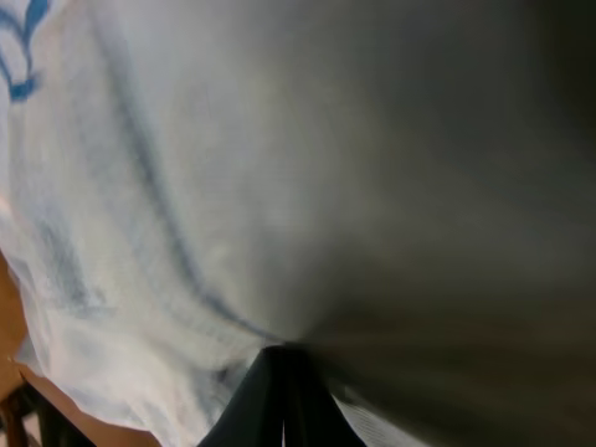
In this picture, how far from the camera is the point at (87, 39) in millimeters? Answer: 94
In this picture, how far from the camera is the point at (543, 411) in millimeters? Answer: 77
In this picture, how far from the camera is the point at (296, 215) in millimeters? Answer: 84
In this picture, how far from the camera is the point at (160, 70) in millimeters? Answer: 87
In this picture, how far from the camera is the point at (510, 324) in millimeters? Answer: 71
